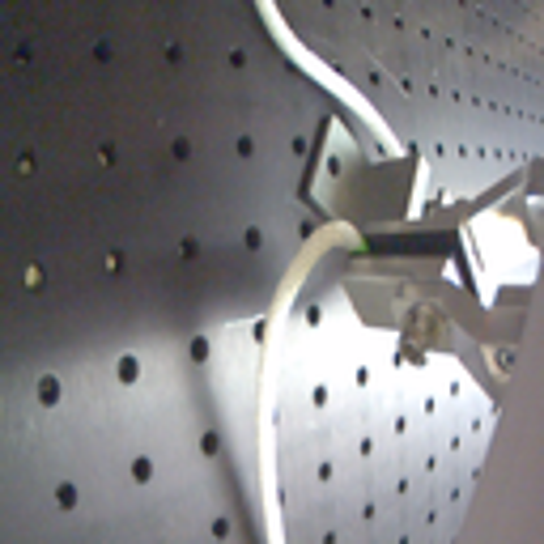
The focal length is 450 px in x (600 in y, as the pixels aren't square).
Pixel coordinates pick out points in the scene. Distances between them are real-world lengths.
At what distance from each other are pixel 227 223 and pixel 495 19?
25.0 centimetres

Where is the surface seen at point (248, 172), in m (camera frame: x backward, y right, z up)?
(-0.155, -0.007, 0.026)

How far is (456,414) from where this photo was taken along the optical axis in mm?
229

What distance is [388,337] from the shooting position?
7.69 inches

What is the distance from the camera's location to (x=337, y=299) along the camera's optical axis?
0.582ft

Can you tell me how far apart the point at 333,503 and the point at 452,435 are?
9.1 cm

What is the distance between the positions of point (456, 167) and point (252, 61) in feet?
0.444

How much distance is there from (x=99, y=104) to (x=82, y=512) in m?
0.092

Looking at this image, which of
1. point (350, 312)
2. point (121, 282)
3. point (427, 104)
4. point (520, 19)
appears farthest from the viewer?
point (520, 19)

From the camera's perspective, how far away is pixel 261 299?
15.7cm

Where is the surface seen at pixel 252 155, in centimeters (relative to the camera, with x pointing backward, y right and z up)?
(-15.6, -0.5, 3.1)

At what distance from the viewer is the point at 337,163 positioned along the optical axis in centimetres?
17.6

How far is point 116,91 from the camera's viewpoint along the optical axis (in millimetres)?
128

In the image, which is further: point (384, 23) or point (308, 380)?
point (384, 23)

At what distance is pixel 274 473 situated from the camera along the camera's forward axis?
0.149 metres

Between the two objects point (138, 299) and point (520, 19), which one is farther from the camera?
point (520, 19)

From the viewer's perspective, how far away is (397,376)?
0.651 feet
